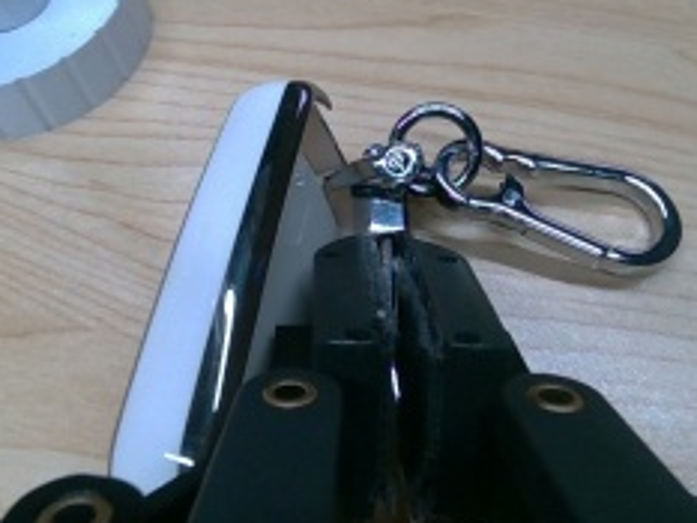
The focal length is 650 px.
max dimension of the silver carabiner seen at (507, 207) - 4.7 centimetres
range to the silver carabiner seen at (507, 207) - 12.3 centimetres
